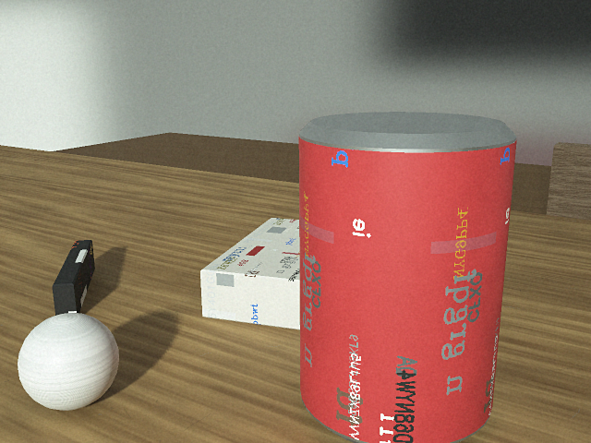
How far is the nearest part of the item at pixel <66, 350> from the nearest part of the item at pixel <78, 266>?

about 63 millimetres

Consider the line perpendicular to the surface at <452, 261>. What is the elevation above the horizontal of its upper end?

about 0 degrees

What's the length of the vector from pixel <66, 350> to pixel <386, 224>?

about 125 millimetres

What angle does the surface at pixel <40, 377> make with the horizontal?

about 81 degrees

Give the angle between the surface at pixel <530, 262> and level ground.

about 0 degrees

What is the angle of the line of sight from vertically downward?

about 74 degrees

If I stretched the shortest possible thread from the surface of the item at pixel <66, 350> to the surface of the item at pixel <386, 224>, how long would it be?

about 71 millimetres

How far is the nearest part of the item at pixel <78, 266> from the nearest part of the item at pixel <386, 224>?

about 133 millimetres

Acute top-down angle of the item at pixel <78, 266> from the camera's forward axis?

about 11 degrees

